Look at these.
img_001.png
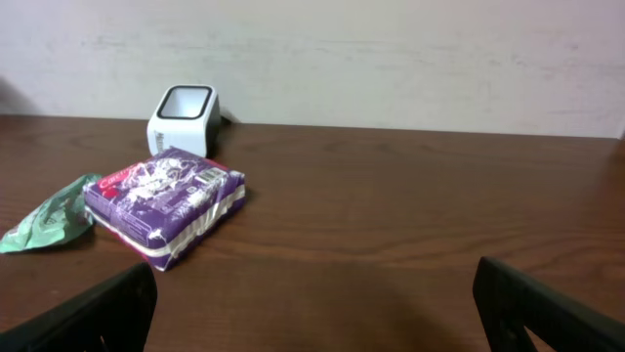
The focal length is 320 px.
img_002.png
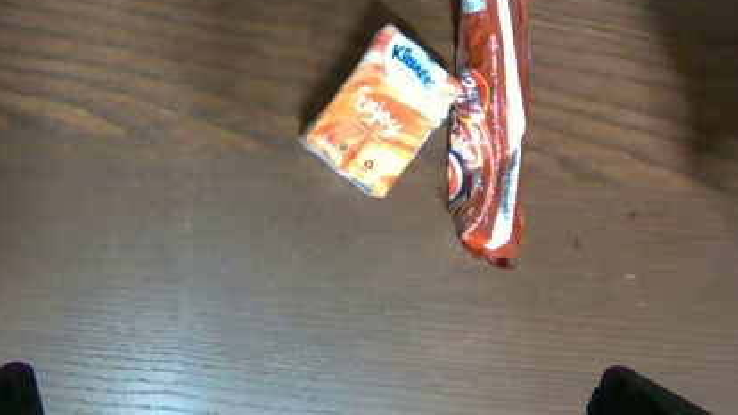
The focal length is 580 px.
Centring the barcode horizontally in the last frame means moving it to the left.
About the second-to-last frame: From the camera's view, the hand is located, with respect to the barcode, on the right.
